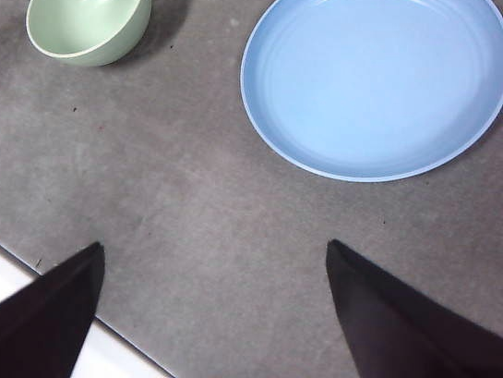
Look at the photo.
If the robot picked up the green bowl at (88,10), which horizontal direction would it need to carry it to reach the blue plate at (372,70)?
right

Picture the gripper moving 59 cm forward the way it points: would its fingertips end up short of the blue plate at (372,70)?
no

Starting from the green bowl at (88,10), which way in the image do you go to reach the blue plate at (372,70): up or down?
down

